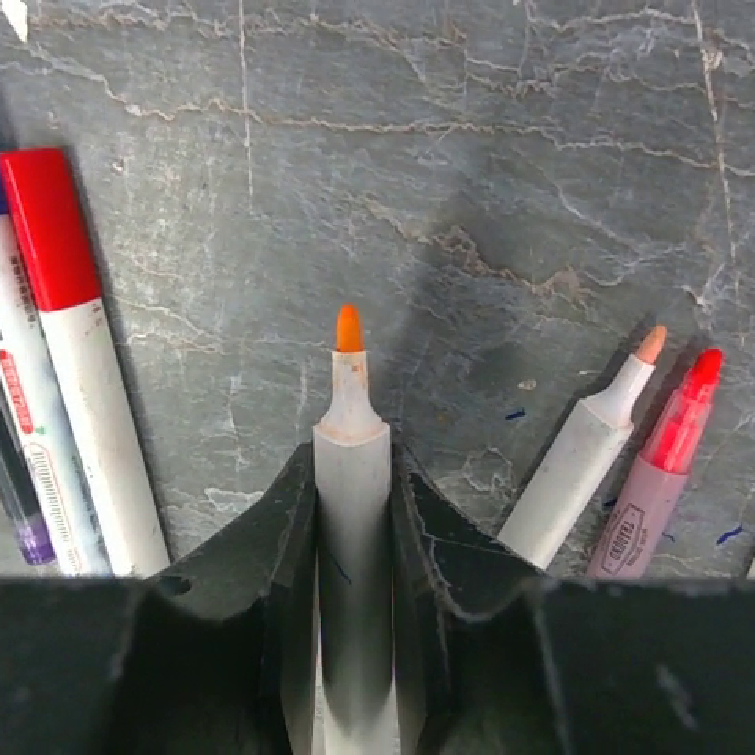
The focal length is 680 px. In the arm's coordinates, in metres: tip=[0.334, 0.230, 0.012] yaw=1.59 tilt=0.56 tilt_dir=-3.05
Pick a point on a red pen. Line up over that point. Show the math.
Red pen: at (659, 471)
Spot straight below the gripper: (355, 456)
Error right in the picture ≈ 0.063 m
Error up in the picture ≈ 0.002 m
Picture right, in the arm's axes = (cos(yaw), sin(yaw)) = (cos(1.59), sin(1.59)) = (-0.019, 1.000)
Picture up, in the arm's axes = (-sin(yaw), cos(yaw)) = (-1.000, -0.019)
Move = error right · picture right + error up · picture up = 0.063 · (-0.019, 1.000) + 0.002 · (-1.000, -0.019) = (-0.003, 0.063) m
Target = tip + move = (0.334, 0.230) + (-0.003, 0.063) = (0.331, 0.293) m
Length of the move = √((-0.003)² + 0.063²) = 0.063 m
Lined up already (within 0.02 m)? 0.063 ≥ 0.02, so no
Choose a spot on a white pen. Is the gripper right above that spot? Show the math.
White pen: at (595, 431)
Spot straight below the gripper: (355, 456)
Error right in the picture ≈ 0.049 m
Error up in the picture ≈ 0.010 m
Picture right, in the arm's axes = (cos(yaw), sin(yaw)) = (cos(1.59), sin(1.59)) = (-0.019, 1.000)
Picture up, in the arm's axes = (-sin(yaw), cos(yaw)) = (-1.000, -0.019)
Move = error right · picture right + error up · picture up = 0.049 · (-0.019, 1.000) + 0.010 · (-1.000, -0.019) = (-0.011, 0.049) m
Target = tip + move = (0.334, 0.230) + (-0.011, 0.049) = (0.323, 0.279) m
Length of the move = √((-0.011)² + 0.049²) = 0.050 m
Lined up (within 0.02 m)? 0.050 ≥ 0.02, so no
